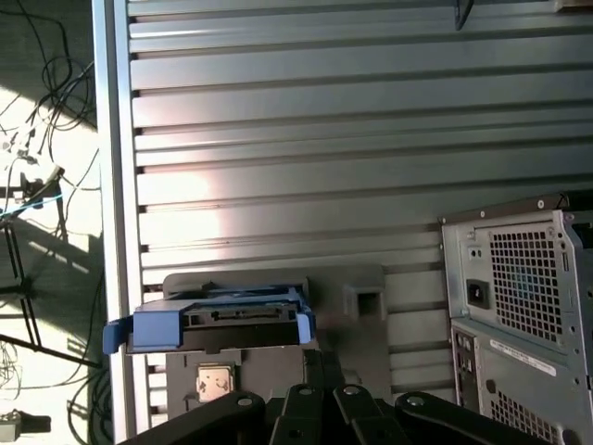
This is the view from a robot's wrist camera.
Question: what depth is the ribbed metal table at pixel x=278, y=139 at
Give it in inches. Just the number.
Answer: 14.8

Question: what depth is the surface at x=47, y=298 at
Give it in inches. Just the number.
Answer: 46.1

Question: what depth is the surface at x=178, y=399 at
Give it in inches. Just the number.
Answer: 13.7

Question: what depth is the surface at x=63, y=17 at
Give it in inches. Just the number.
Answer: 47.2

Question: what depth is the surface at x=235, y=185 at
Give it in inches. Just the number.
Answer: 14.6

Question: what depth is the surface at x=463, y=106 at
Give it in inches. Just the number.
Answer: 15.1

